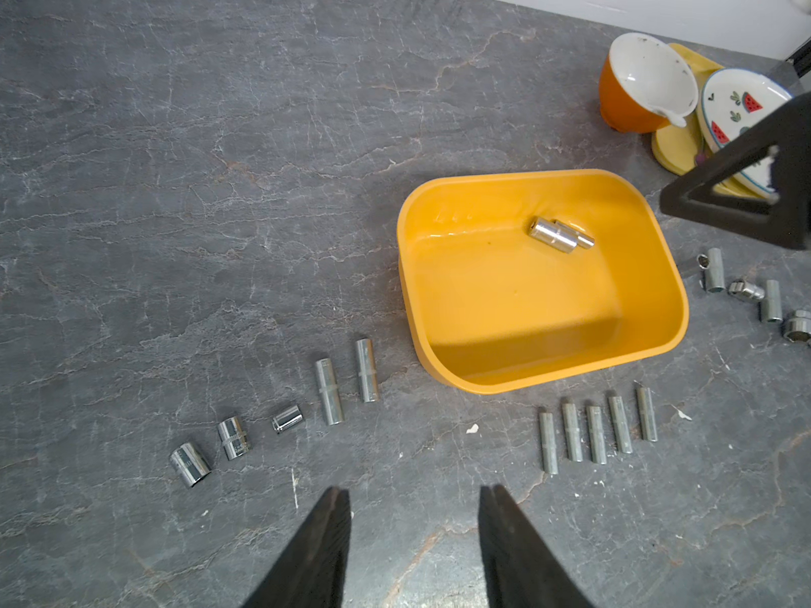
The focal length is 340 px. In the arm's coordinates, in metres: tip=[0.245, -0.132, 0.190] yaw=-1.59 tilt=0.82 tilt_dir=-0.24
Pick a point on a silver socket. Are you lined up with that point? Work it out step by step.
Silver socket: pixel (188, 461)
Going straight down, the gripper lands at: (360, 455)
Error right in the image: about -0.117 m
Error up in the image: about 0.000 m
Image right, in the arm's axes = (cos(yaw), sin(yaw)) = (cos(-1.59), sin(-1.59)) = (-0.019, -1.000)
Image up, in the arm's axes = (-sin(yaw), cos(yaw)) = (1.000, -0.019)
Move = error right * image right + error up * image up = -0.117 * (-0.019, -1.000) + 0.000 * (1.000, -0.019) = (0.002, 0.117) m
New position = tip + move = (0.245, -0.132) + (0.002, 0.117) = (0.247, -0.015) m
Length of the move = sqrt(0.002^2 + 0.117^2) = 0.117 m
Lined up (within 0.02 m)? 0.117 >= 0.02, so no
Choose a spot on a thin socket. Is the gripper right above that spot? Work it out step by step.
Thin socket: pixel (323, 366)
Going straight down, the gripper lands at: (360, 455)
Error right in the image: about -0.032 m
Error up in the image: about 0.063 m
Image right, in the arm's axes = (cos(yaw), sin(yaw)) = (cos(-1.59), sin(-1.59)) = (-0.019, -1.000)
Image up, in the arm's axes = (-sin(yaw), cos(yaw)) = (1.000, -0.019)
Move = error right * image right + error up * image up = -0.032 * (-0.019, -1.000) + 0.063 * (1.000, -0.019) = (0.064, 0.031) m
New position = tip + move = (0.245, -0.132) + (0.064, 0.031) = (0.309, -0.101) m
Length of the move = sqrt(0.064^2 + 0.031^2) = 0.071 m
Lined up (within 0.02 m)? 0.071 >= 0.02, so no
